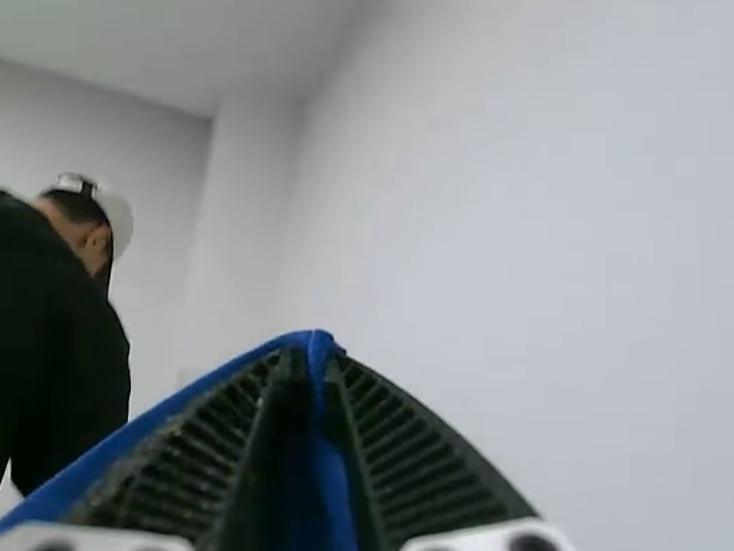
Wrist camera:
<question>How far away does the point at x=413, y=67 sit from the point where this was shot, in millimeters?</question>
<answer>roughly 981 millimeters</answer>
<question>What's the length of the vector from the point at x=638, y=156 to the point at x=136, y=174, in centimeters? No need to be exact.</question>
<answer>roughly 155 centimeters</answer>
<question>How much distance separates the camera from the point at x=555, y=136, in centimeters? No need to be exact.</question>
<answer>roughly 61 centimeters</answer>
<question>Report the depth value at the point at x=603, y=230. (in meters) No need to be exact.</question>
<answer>roughly 0.53 meters</answer>
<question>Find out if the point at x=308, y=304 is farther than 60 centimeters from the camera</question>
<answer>yes</answer>
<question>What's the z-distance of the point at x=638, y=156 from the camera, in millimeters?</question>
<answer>roughly 503 millimeters</answer>
